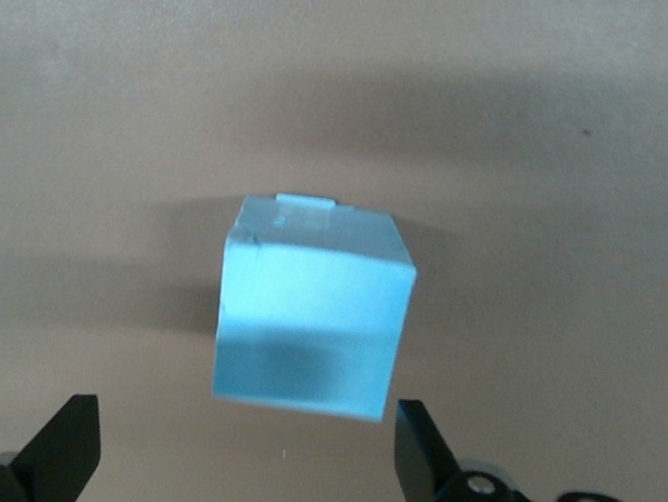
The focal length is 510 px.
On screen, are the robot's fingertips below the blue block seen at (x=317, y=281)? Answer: yes
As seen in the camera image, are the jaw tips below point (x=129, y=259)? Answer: yes
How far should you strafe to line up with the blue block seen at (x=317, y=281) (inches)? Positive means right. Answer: +0.9
